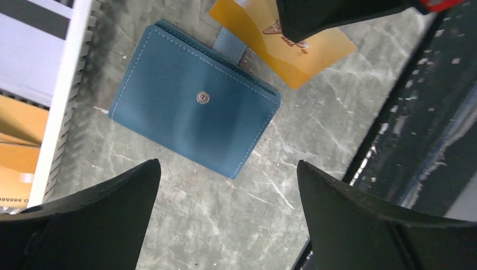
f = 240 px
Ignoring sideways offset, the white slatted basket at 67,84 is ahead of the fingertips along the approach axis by 2.6cm.
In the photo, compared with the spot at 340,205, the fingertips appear higher.
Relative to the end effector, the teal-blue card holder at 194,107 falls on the left.
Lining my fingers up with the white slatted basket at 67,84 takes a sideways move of 9.0cm to the left.
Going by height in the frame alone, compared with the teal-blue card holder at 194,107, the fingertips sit lower.
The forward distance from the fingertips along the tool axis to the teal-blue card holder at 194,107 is 4.5cm.
